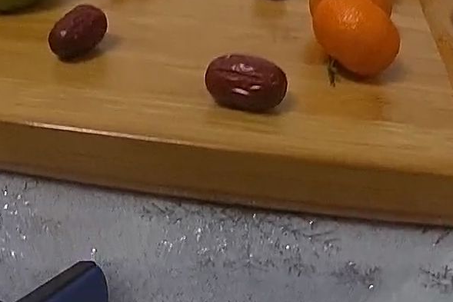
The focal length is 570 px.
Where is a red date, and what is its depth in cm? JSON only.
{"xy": [245, 83], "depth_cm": 21.9}
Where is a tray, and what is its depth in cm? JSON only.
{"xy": [178, 164], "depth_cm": 18.2}
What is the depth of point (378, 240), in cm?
18.8
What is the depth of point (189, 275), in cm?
16.8
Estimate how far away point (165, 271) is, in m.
0.169
